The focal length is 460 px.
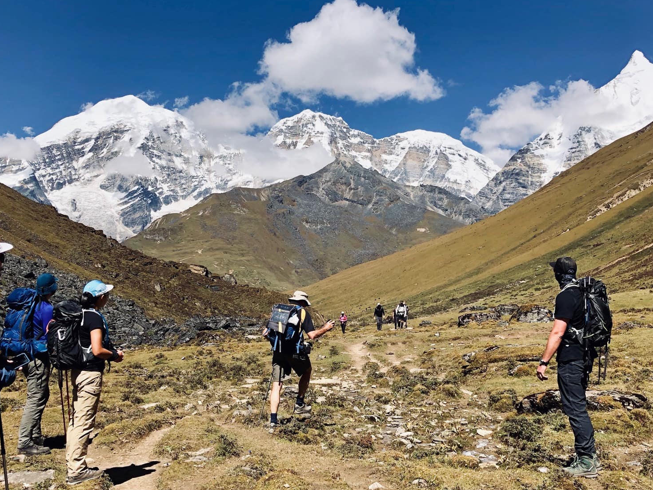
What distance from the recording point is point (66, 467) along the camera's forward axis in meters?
10.2

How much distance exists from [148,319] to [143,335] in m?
10.1

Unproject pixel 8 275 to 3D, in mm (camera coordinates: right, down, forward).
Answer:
(-31398, 2984, 43557)

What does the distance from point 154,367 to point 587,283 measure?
2333 centimetres

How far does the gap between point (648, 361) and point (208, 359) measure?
22351mm

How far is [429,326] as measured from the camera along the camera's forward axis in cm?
4760

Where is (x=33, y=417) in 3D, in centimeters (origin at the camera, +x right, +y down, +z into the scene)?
(-728, 428, 1112)

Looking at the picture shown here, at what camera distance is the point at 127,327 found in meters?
45.0

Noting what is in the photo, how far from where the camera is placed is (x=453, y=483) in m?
9.27

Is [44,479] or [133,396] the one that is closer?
[44,479]

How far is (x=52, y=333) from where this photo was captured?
31.0 feet

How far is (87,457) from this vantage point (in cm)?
989

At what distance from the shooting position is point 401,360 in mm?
27299

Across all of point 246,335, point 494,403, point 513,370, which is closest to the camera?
point 494,403

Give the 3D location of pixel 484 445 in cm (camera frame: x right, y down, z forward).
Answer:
(389, 498, 1182)

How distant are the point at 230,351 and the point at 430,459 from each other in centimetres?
2483

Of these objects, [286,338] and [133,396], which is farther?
[133,396]

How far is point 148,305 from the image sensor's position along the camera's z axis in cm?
5726

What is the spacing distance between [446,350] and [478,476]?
1915 cm

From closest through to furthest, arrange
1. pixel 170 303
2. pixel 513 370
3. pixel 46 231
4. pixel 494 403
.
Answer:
1. pixel 494 403
2. pixel 513 370
3. pixel 170 303
4. pixel 46 231

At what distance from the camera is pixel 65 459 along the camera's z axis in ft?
36.1

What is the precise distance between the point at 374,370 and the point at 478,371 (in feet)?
16.9

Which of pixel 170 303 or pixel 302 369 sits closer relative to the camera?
pixel 302 369
